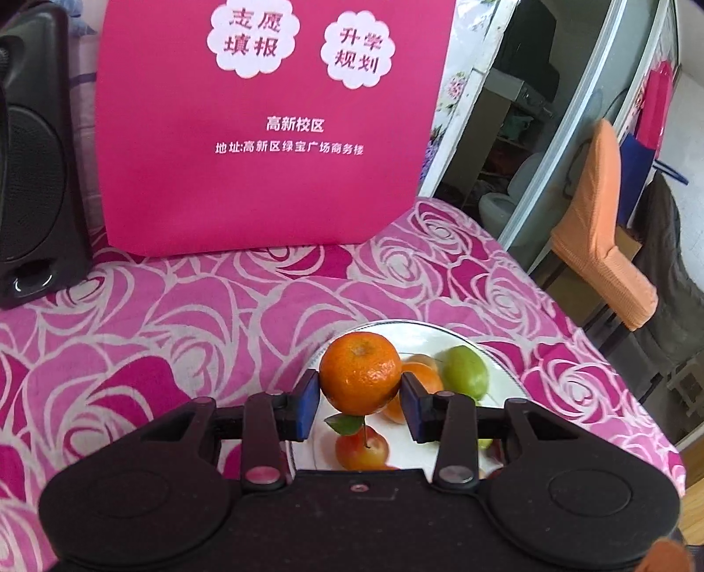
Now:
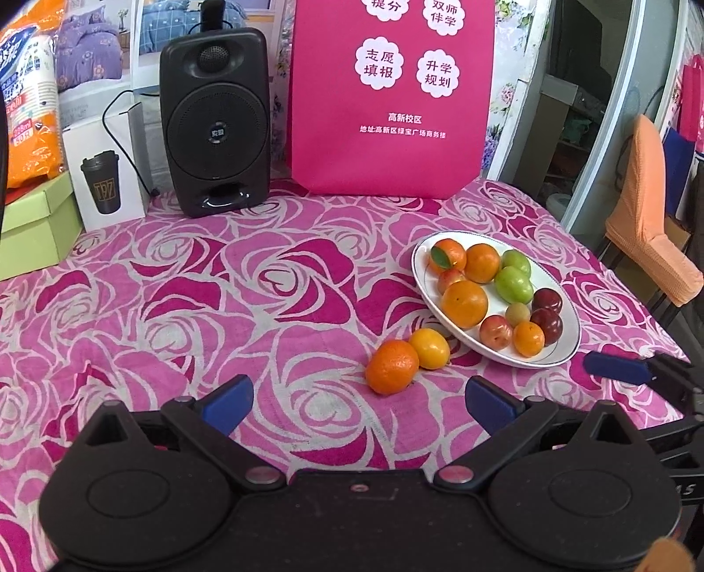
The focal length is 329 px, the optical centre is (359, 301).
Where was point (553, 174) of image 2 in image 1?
[487, 171]
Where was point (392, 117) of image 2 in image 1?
[273, 123]
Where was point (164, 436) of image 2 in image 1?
on the gripper
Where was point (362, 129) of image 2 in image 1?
[219, 148]
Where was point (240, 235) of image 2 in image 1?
[47, 350]
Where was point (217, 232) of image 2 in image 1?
[23, 342]
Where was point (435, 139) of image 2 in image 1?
[346, 157]
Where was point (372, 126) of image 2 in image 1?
[238, 143]
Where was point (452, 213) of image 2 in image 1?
[369, 271]
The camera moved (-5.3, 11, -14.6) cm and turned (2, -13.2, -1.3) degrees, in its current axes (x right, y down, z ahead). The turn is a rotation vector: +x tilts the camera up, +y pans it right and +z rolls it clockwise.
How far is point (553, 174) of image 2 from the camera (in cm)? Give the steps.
Match in image 1: (487, 171)
Lens distortion: too large to triangulate
Estimated depth ≈ 180.5 cm
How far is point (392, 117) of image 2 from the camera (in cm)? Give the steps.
Match in image 1: (273, 123)
Lens distortion: too large to triangulate
Estimated depth ≈ 37.5 cm
